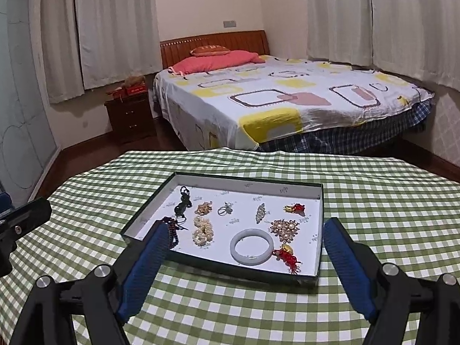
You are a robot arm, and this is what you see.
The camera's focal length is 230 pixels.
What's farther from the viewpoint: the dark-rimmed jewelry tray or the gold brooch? The gold brooch
